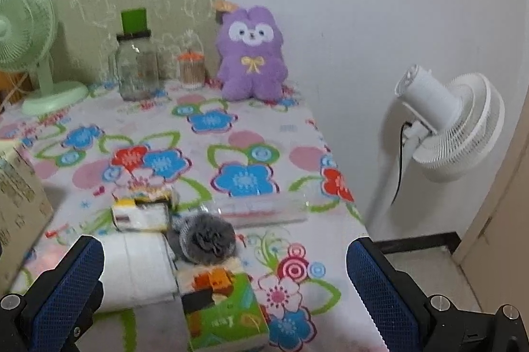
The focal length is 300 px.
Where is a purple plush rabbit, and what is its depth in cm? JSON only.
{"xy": [249, 40], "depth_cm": 54.7}
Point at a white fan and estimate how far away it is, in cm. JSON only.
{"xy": [456, 129], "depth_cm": 49.3}
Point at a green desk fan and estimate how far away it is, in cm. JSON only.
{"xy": [13, 16], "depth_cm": 39.7}
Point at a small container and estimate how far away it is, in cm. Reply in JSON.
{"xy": [191, 62], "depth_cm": 58.8}
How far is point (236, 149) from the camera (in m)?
0.42
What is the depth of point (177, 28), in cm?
63.9
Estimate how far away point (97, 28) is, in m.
0.63
